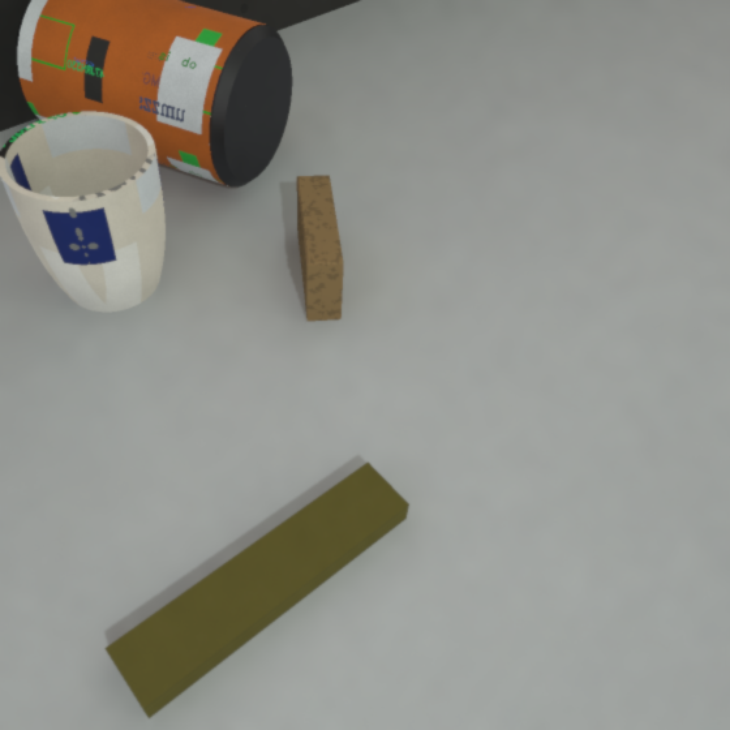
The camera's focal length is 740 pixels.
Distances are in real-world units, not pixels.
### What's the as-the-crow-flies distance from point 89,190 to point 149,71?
About 58 millimeters

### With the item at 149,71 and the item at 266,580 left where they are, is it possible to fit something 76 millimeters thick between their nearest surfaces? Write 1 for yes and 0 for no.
1

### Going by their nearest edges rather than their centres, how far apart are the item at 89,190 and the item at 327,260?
About 55 millimeters

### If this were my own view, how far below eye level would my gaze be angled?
About 51°

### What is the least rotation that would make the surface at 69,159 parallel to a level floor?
About 88°

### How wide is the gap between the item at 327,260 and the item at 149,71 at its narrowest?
About 34 millimeters

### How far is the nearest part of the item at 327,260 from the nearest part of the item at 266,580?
About 77 millimeters

